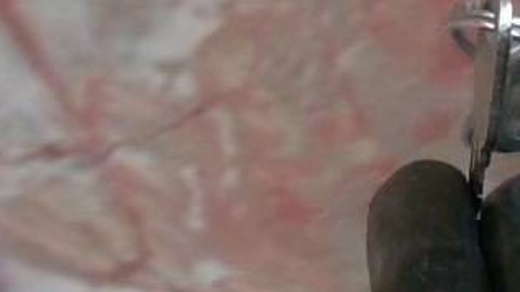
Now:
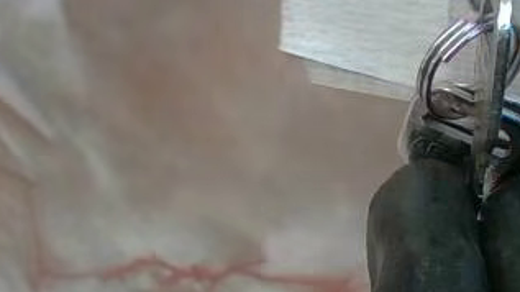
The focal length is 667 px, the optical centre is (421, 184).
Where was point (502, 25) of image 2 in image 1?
moved
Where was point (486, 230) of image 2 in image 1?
on the gripper
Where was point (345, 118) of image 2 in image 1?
out of view
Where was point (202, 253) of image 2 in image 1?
out of view
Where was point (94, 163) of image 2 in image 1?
out of view
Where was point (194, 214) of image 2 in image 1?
out of view
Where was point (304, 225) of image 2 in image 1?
out of view
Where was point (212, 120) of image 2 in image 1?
out of view
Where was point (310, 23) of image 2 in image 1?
out of view
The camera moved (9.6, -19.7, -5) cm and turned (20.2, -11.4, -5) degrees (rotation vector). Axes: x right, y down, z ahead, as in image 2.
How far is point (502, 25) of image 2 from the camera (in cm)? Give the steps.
In image 1: it moved, so can't triangulate
Depth: about 9.8 cm
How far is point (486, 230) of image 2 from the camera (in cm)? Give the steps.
In image 1: it moves with the camera, so can't triangulate
Depth: about 8.9 cm
